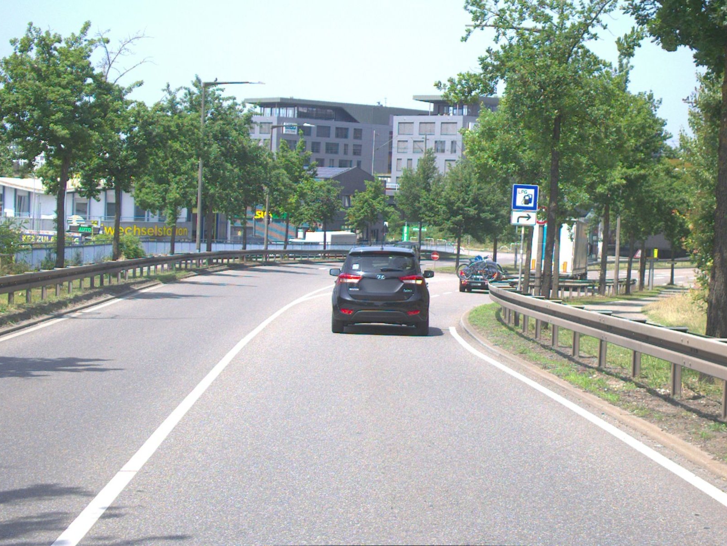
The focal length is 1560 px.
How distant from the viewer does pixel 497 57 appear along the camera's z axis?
28.9 m

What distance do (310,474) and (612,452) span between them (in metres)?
2.68

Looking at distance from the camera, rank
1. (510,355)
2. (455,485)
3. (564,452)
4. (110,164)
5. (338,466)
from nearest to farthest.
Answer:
(455,485) < (338,466) < (564,452) < (510,355) < (110,164)

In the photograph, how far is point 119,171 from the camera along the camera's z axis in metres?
53.4

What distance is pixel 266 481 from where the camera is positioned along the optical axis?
396 inches

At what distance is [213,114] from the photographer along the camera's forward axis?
6578 cm

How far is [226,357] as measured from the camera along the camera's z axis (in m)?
20.8

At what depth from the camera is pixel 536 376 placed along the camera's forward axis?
19.1 meters

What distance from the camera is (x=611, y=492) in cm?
991

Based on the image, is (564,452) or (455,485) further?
(564,452)

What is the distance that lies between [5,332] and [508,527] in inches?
649

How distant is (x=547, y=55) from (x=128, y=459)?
1748 cm

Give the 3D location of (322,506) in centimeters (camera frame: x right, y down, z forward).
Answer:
(-24, 135, 911)

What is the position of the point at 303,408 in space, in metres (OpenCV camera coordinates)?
(-0.56, 1.27, 14.69)

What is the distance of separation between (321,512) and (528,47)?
2011cm

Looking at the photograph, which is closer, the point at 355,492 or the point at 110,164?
the point at 355,492

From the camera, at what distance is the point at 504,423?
13.9 m

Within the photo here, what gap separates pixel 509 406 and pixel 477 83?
13326mm

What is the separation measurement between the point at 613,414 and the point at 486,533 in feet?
21.7

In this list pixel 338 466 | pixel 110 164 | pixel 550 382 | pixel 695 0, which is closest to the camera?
pixel 338 466

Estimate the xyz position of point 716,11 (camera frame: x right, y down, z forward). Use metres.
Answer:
(3.59, -2.64, 15.78)

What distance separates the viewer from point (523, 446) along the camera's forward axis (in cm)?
1216

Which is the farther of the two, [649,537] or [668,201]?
[668,201]
